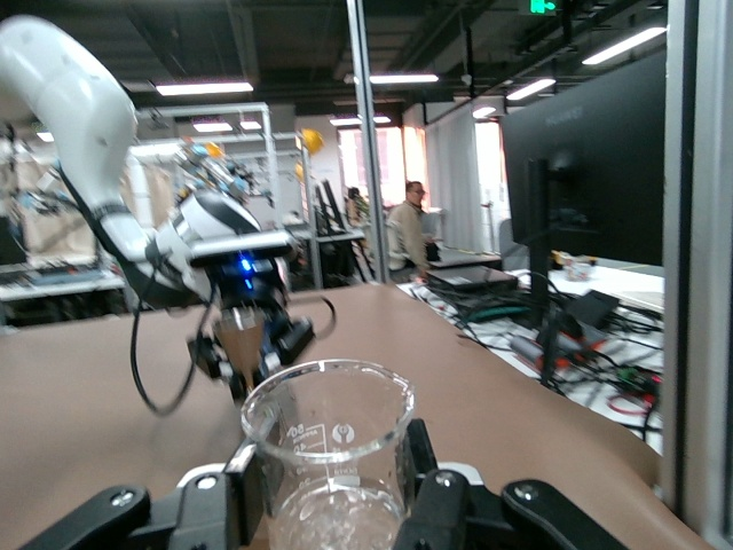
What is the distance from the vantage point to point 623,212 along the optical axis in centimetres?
74.0

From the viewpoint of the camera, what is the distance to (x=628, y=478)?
1.286ft

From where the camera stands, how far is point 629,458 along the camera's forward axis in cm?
41.3

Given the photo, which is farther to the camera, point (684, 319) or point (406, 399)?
point (684, 319)

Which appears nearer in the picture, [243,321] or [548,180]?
[243,321]

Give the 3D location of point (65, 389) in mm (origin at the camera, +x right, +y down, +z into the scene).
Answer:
(-527, 195, 762)

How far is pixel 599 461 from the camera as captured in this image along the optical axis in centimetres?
42.2

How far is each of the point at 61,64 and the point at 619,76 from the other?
80.1cm

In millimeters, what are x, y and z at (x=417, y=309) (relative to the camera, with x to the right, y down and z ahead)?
(116, 80, 1074)

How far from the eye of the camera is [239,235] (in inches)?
18.22

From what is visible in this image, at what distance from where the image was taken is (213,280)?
16.76 inches

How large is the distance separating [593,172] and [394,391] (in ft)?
2.550

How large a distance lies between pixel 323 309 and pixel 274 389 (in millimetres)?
1011

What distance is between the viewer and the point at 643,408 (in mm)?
528

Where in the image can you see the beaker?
[331, 453]

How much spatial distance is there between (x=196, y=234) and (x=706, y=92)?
17.29 inches

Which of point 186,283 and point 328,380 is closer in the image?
point 328,380

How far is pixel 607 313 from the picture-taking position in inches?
31.63
